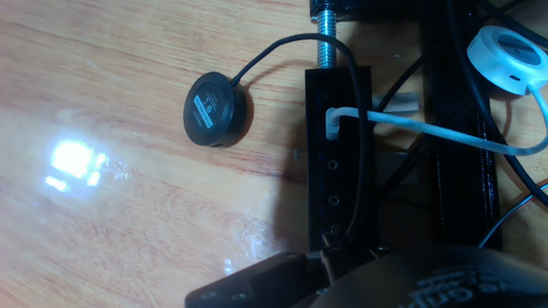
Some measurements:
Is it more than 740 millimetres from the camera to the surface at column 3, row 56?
no
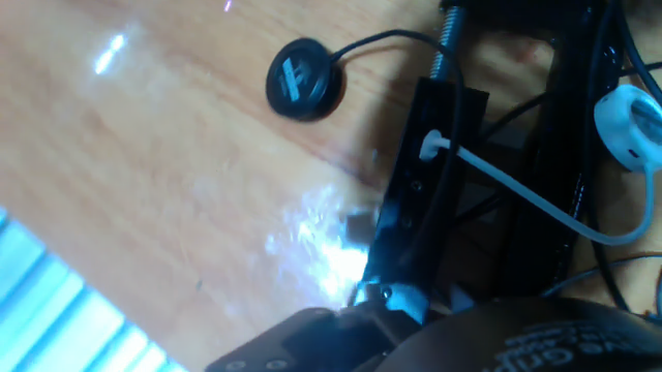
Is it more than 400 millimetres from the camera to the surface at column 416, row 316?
no
